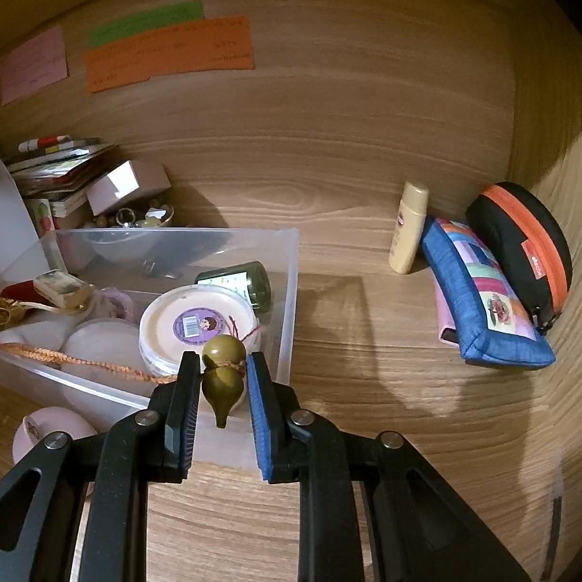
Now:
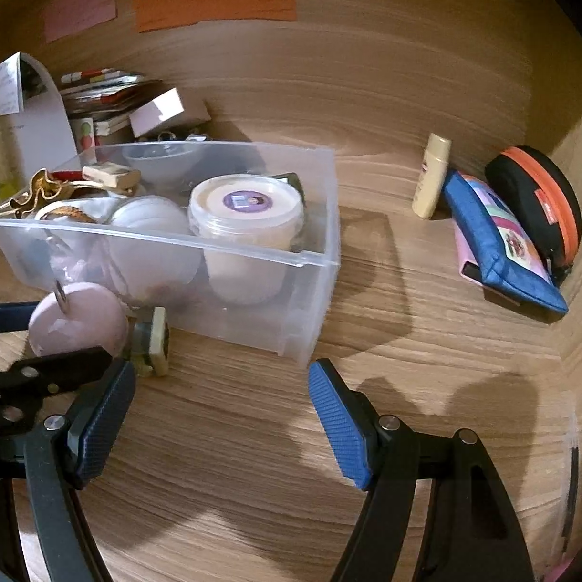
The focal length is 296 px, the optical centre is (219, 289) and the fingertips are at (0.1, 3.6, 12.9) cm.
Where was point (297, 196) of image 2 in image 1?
[252, 311]
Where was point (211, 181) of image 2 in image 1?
[162, 297]
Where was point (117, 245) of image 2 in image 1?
[70, 391]
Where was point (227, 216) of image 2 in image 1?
[176, 354]
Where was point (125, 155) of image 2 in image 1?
[85, 238]
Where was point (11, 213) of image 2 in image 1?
out of view
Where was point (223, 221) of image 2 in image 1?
[171, 363]
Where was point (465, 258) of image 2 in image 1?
[445, 323]
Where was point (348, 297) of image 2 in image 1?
[317, 394]
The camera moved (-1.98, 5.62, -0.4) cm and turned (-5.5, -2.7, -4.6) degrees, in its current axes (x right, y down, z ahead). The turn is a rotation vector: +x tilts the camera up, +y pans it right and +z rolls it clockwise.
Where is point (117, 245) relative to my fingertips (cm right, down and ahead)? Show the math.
Same point in image 1: (70, 391)
Lens distortion: too large to triangulate
Depth ~ 14.6 cm
Right of the camera ~ -5.3 cm
Down from the camera ~ -2.3 cm
From the fingertips = (right, down, depth) - fingertips = (-5.3, -2.3, 14.6) - (0.1, 3.6, 12.9) = (-5.4, -5.9, 1.7) cm
Is that point where the fingertips would close? no
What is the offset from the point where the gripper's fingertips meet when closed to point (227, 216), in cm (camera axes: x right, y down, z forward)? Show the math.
Same point in image 1: (176, 354)
Lens distortion: small
With the camera's turn undone = (176, 354) rotated by (5.5, 2.7, 4.6) degrees = (187, 321)
Shift in y = 321 - 216 = 105 px
Pixels from centre = 321 - 289 = 32 px
Depth = (focal length * move down - pixels from centre * move ahead) / shift = (296 * 5.62 - 32 * (-0.4)) / 105 = (1663.52 - (-12.8)) / 105 = 1676.32 / 105 = 16.0 cm
Right of the camera = (x - centre x) * depth / focal length = (227 - 219) * 16.0 / 296 = 0.4 cm
Down from the camera = (y - centre y) * depth / focal length = (216 - 289) * 16.0 / 296 = -3.9 cm
From the fingertips = (right, down, depth) - fingertips = (0.4, -3.9, 16.0) - (0.1, 3.6, 12.9) = (0.3, -7.5, 3.1) cm
Is that point where the fingertips would close? no
